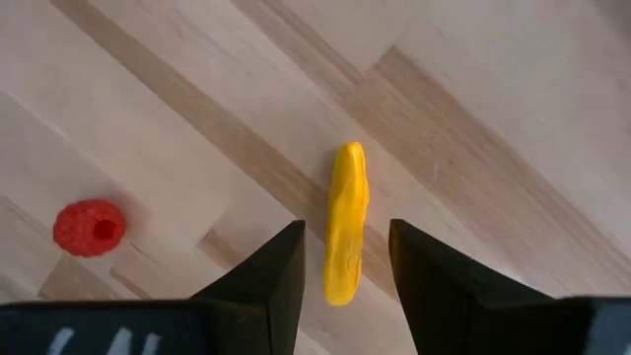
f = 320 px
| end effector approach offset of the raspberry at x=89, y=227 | 12 millimetres |
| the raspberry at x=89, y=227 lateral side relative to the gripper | left |
